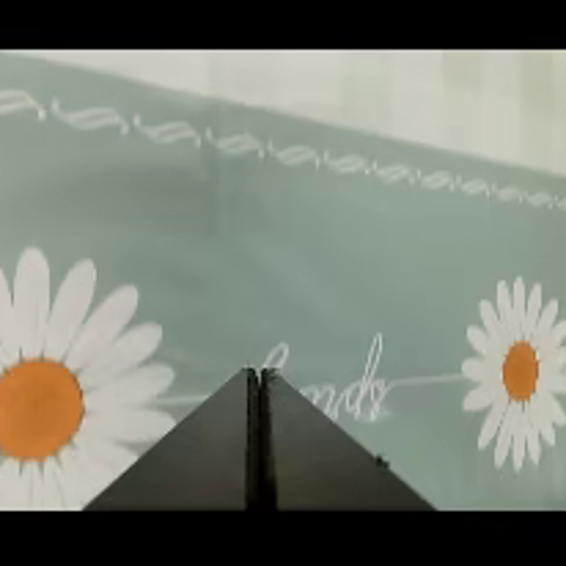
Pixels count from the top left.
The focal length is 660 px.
Prompt: From the camera, how far is point (506,391) (inches)?
Response: 16.7

Prompt: Depth to point (528,383), please. Measure in inches.
Response: 17.2

Prompt: distance from camera to point (465,111) (inches)?
Response: 15.9

Prompt: Estimate depth: point (171,262). Measure in inches.
Response: 11.2

Prompt: Let me check the distance from point (506,391) to point (144,232). Measure in inches.
Response: 10.4

Prompt: For this image, determine the depth of point (144,232). Measure in inches.
Response: 11.0

Prompt: How far is point (465,111) from point (501,119) (inches)?
Response: 1.4

